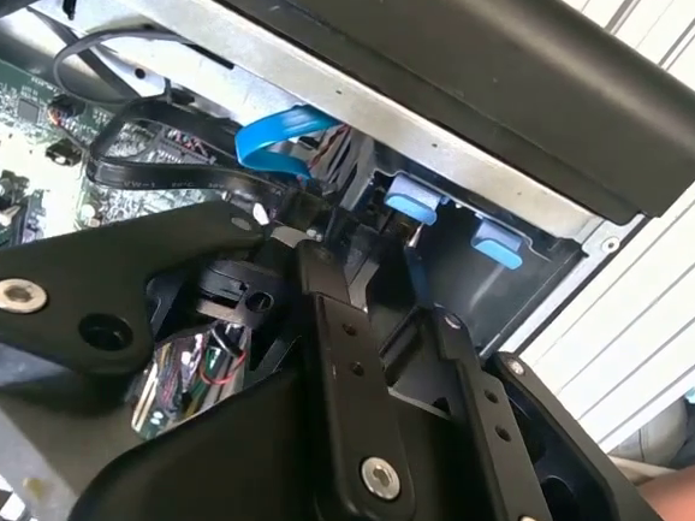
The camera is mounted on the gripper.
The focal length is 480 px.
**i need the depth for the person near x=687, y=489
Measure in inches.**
22.0 inches from the camera.

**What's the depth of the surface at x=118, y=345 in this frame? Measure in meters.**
I'd say 0.073 meters.

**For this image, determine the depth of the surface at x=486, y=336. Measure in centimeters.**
The surface at x=486, y=336 sits about 18.0 centimeters away.

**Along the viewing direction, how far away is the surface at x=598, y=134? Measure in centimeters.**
It's about 12.4 centimeters away.

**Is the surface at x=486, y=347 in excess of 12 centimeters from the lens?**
yes

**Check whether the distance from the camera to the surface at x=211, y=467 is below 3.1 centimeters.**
no

